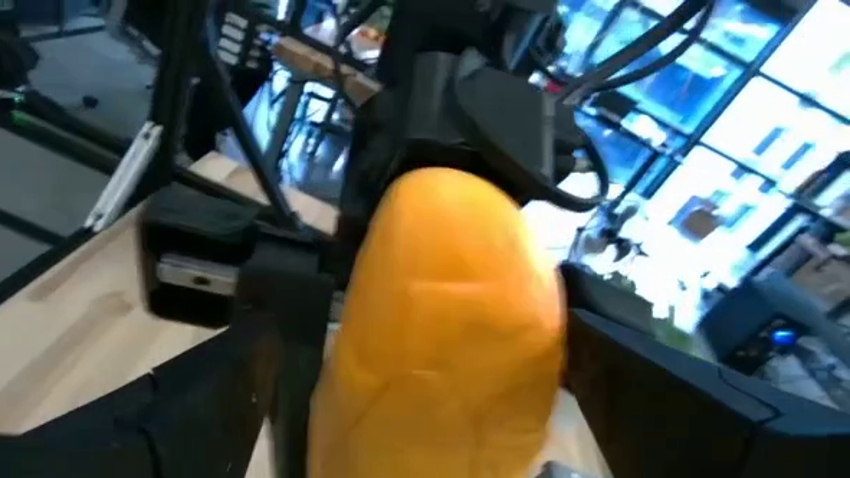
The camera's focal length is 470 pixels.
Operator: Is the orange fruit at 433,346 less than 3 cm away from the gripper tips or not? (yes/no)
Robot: Yes
